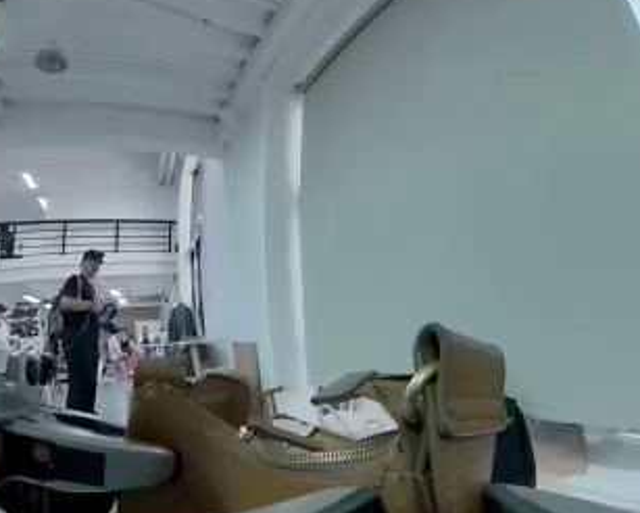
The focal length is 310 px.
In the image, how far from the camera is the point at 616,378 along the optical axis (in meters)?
0.456

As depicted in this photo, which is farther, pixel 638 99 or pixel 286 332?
pixel 286 332

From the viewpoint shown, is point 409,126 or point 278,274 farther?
point 278,274

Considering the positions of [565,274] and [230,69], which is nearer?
[565,274]

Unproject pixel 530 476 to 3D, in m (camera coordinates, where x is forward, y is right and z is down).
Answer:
(0.540, 0.497, 0.553)

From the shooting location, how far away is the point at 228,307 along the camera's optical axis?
8.543 feet

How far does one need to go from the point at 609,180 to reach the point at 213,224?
311.9 centimetres

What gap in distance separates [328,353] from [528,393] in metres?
1.051

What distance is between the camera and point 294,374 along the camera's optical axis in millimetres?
1731

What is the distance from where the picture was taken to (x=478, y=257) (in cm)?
84.2

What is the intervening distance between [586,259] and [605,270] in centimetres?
5.3

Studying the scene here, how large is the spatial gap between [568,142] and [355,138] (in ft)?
3.197

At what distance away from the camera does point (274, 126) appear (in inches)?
79.90

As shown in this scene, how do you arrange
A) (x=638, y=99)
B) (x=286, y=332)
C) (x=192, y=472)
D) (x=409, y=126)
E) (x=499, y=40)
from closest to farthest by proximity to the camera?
(x=192, y=472)
(x=638, y=99)
(x=499, y=40)
(x=409, y=126)
(x=286, y=332)

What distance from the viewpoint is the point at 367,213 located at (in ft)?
4.377

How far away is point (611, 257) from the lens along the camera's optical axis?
508 mm

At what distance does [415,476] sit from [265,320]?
178.6 centimetres

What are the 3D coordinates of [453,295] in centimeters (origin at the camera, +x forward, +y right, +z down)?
(91.1, 40.5, 11.1)

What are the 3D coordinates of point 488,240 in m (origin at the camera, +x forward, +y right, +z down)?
(0.816, 0.468, -0.061)

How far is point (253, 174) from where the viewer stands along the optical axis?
7.023 ft

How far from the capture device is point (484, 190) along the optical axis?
84.3 cm

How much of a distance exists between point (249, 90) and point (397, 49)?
4.617 feet

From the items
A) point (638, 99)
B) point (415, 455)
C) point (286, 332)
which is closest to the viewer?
point (415, 455)
